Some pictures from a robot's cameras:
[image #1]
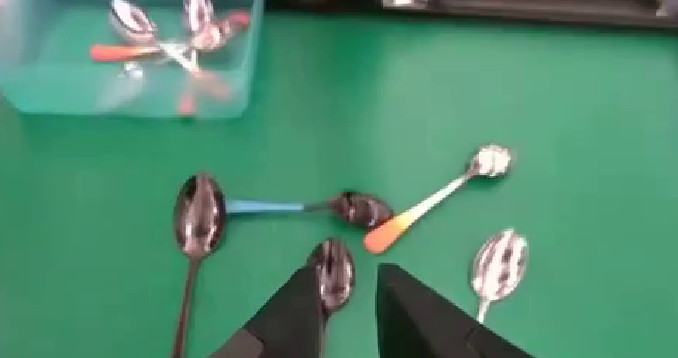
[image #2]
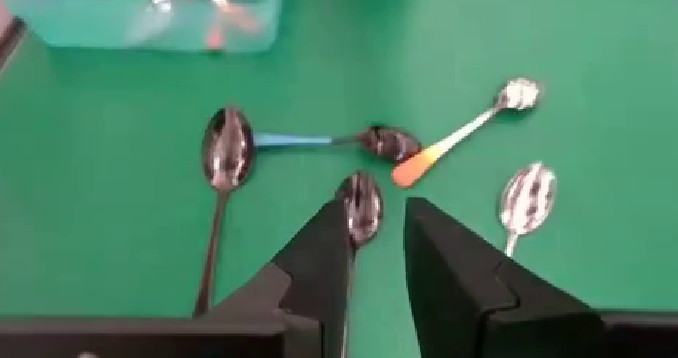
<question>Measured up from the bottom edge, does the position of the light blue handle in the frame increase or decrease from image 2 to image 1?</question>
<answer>decrease</answer>
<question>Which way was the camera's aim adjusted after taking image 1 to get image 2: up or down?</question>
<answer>down</answer>
